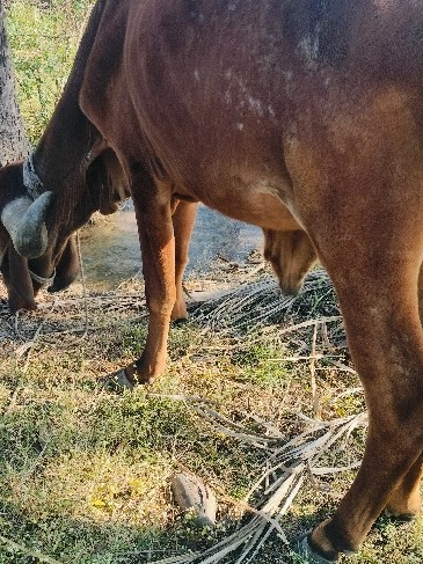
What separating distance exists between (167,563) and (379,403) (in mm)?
1002

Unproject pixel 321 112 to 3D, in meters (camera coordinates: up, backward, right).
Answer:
(0.52, -2.08, 0.34)

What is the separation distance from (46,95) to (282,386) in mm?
5104

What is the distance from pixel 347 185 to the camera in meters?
2.09

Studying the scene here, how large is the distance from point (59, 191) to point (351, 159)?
222cm

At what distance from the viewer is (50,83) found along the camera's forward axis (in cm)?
764

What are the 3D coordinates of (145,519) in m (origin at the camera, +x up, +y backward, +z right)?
(-0.96, -2.80, -0.27)

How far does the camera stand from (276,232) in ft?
11.5

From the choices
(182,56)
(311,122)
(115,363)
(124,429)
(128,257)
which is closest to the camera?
(311,122)

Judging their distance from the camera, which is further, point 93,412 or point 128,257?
point 128,257

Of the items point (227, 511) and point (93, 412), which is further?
point (93, 412)

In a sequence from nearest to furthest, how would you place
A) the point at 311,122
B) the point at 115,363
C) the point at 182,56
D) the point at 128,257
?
the point at 311,122 → the point at 182,56 → the point at 115,363 → the point at 128,257

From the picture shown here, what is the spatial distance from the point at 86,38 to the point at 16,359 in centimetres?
180

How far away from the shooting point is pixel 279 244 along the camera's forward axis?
140 inches

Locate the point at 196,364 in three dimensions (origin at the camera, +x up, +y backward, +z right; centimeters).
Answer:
(-46, -386, -9)

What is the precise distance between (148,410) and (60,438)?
45 centimetres

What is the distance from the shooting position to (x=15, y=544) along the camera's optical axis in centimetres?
258

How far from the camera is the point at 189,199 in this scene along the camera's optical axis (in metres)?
3.30

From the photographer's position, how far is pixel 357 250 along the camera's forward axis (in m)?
2.16

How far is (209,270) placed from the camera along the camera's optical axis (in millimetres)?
5395

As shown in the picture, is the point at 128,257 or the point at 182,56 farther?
the point at 128,257

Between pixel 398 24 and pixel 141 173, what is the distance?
1587mm

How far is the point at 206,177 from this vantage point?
2738 millimetres
